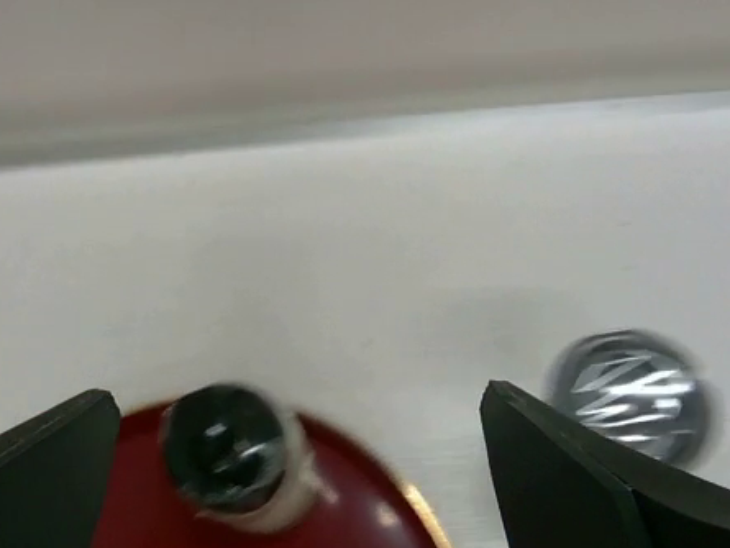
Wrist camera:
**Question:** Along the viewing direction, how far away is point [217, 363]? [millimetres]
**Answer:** 413 mm

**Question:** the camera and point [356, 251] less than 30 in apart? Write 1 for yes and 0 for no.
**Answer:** 1

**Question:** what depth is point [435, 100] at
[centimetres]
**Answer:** 49.8 cm

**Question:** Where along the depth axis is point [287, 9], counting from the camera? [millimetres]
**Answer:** 421 mm

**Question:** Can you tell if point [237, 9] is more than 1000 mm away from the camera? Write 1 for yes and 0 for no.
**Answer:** 0

